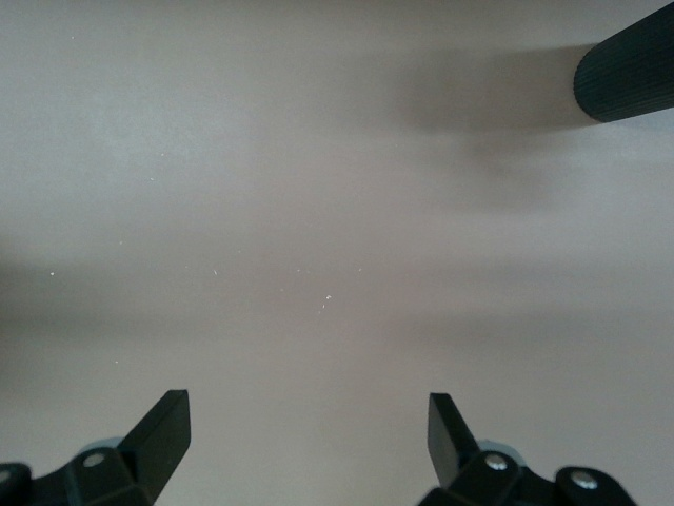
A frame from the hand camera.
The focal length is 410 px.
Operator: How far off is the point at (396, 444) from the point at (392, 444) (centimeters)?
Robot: Close to 0.6 centimeters.
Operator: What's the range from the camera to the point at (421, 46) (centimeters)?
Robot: I'd say 49.3 centimeters.
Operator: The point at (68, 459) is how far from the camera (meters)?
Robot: It's 0.597 meters away.
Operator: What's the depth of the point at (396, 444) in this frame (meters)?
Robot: Roughly 0.589 meters.
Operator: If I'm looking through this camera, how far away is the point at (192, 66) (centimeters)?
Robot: That's 49.8 centimeters.
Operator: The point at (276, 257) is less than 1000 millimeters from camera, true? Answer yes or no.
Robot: Yes.
